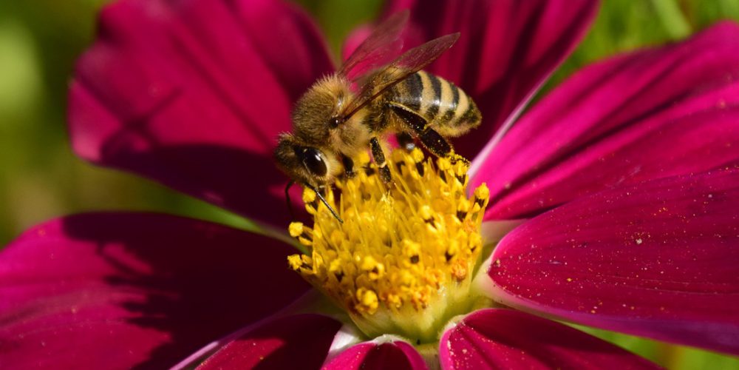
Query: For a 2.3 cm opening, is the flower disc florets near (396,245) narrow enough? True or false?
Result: true
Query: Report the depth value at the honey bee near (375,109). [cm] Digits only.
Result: 8.7
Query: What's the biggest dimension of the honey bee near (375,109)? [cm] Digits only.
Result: 1.3
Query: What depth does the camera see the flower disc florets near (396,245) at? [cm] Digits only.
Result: 8.4
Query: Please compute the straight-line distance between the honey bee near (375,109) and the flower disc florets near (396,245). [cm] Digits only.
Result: 0.9
